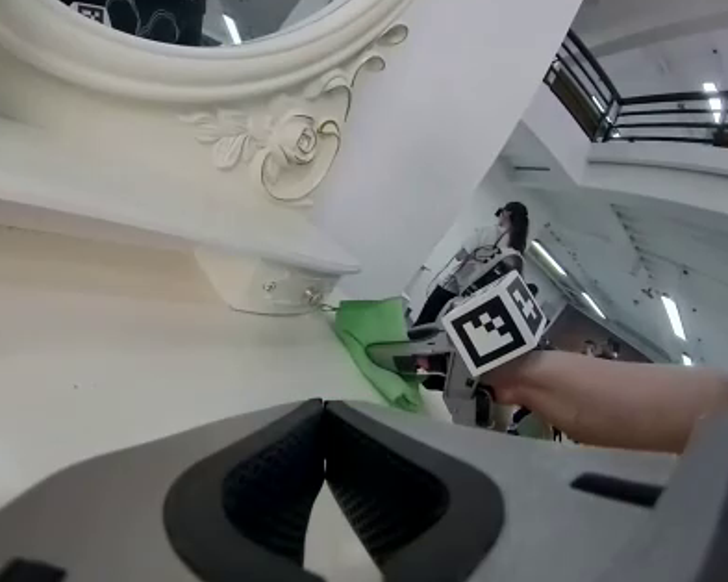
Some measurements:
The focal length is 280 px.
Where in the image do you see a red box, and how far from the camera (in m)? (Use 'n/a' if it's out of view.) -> n/a
What distance is the cloth from the camera at? Answer in a sentence. (Use 'n/a' if it's out of view.) -> From the lens, the cloth is about 0.367 metres away.
Does the surface at [284, 195] fall at a range of less than 0.7 metres from the camera? -> Yes.
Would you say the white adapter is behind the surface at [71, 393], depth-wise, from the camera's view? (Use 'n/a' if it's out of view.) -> n/a
what depth is the surface at [525, 197] at
Answer in a sentence. -> From the viewpoint of this photo, the surface at [525, 197] is 3.831 metres away.
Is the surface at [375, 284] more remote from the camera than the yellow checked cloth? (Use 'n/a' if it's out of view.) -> n/a
